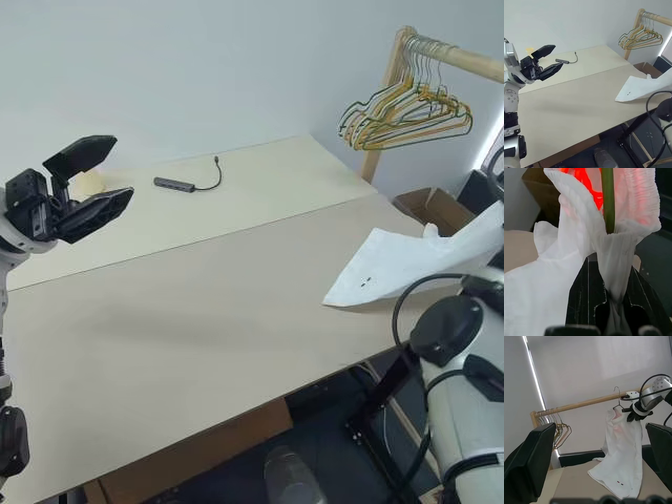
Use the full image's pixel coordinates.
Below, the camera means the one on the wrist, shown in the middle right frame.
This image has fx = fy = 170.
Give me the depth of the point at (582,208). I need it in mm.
about 78 millimetres
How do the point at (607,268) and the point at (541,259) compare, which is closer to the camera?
the point at (607,268)
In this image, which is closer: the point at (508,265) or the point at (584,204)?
the point at (584,204)
